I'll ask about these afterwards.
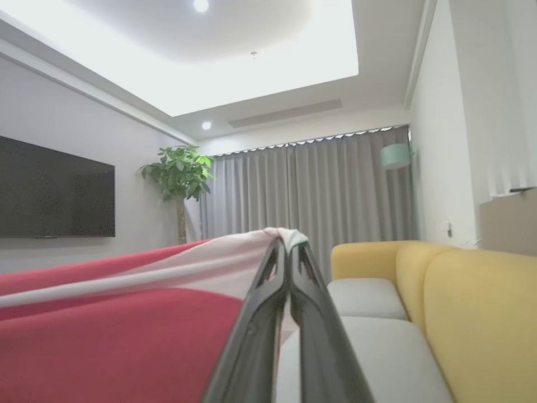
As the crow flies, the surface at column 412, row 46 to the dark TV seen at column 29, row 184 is 3.27 m.
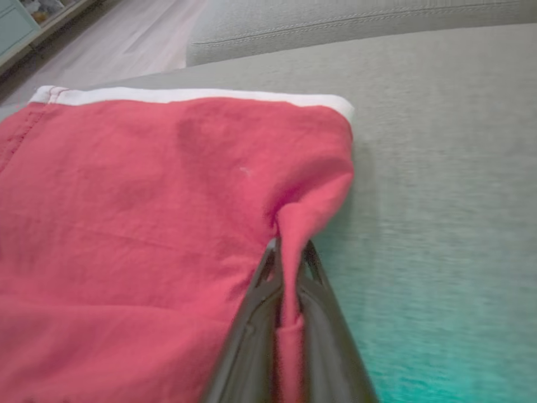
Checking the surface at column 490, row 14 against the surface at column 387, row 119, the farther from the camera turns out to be the surface at column 490, row 14.
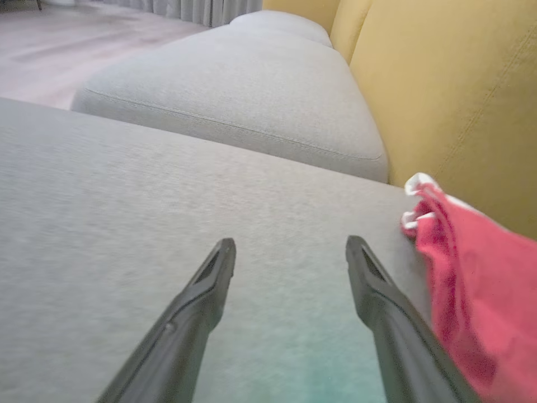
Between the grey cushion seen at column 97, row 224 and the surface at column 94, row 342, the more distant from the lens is the grey cushion seen at column 97, row 224.
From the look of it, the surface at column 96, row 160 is 0.22 m from the camera.
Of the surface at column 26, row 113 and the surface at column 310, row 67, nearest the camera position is the surface at column 26, row 113.
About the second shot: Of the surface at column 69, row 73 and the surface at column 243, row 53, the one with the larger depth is the surface at column 69, row 73.
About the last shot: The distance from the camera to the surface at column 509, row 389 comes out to 0.10 m.
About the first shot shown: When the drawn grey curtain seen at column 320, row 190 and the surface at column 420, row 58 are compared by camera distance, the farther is the drawn grey curtain seen at column 320, row 190.
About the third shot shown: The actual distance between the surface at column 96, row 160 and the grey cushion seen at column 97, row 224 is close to 0.08 m.
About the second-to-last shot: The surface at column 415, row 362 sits 0.08 m from the camera.
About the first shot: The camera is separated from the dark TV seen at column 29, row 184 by 2.12 m.
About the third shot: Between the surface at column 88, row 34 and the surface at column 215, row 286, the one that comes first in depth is the surface at column 215, row 286.
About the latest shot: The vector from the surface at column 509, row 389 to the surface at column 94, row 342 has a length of 0.18 m.
